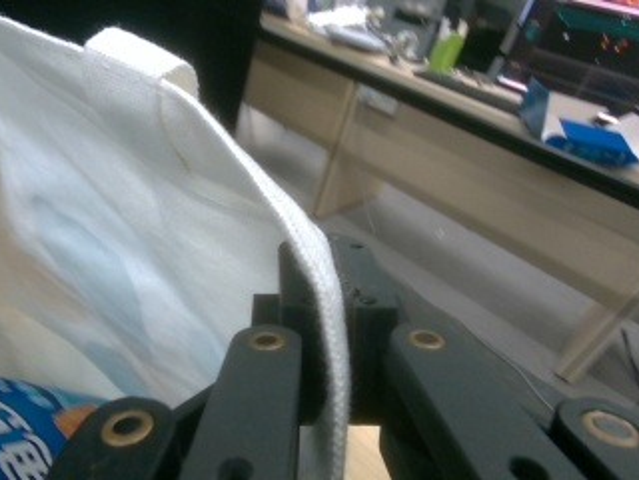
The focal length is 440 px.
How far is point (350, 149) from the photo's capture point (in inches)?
73.86

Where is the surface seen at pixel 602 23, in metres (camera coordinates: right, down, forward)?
(0.995, -0.768, 1.628)

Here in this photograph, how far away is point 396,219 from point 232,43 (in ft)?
4.246

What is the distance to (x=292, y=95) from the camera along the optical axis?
75.91 inches

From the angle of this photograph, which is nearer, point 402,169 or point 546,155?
point 546,155

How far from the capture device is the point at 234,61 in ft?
4.773

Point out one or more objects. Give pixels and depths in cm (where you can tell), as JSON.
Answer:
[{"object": "blue box", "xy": [594, 137], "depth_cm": 131.5}, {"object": "hem", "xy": [320, 291]}, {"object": "long wooden desk", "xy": [496, 151]}]

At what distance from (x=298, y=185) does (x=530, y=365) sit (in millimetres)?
1370

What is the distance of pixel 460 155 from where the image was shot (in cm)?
163.1

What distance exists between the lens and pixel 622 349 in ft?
6.386

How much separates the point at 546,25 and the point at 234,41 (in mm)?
1188

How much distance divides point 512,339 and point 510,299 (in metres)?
0.283

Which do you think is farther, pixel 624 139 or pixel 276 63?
pixel 276 63

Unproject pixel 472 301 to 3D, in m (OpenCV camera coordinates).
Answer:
(0.656, 0.264, 1.949)

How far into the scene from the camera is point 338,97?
71.10 inches

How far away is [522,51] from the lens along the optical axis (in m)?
1.794

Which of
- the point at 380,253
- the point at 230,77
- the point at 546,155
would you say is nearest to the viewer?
the point at 546,155

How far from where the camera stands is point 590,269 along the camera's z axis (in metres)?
1.520
